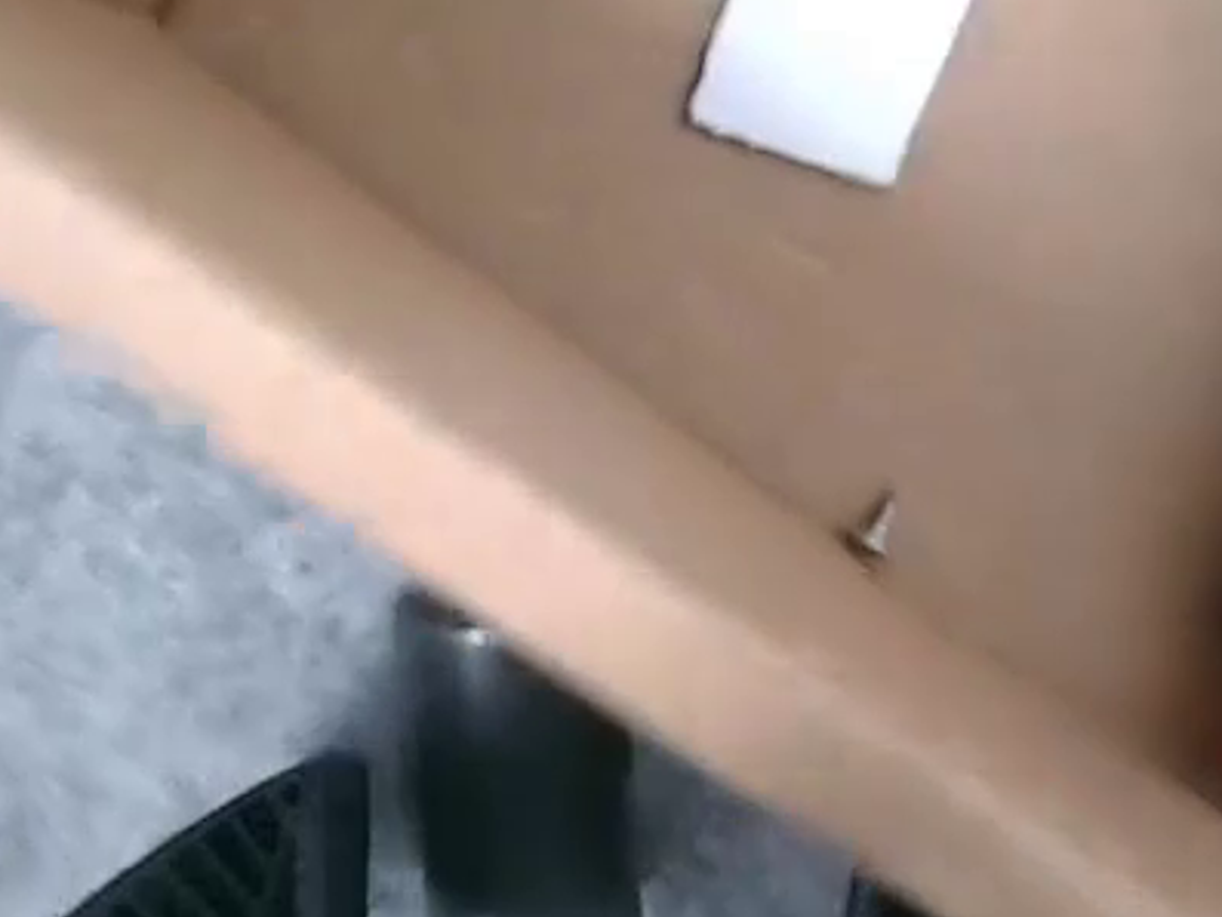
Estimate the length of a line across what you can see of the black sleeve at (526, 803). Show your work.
True span ≈ 1.7 cm
Endpoints: (413, 808), (628, 800)
Span in the image = √((628 − 413)² + (808 − 800)²) = 215 px
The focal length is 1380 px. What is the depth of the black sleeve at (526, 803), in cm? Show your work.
Distance from the camera = focal length × true span ÷ span in the image = 1380 × 1.7 ÷ 215 = 10.9 cm
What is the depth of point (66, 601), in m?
0.120
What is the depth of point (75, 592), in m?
0.119
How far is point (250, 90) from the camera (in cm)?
10.7
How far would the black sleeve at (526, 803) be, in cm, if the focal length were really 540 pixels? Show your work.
Distance from the camera = focal length × true span ÷ span in the image = 540 × 1.7 ÷ 215 = 4.3 cm
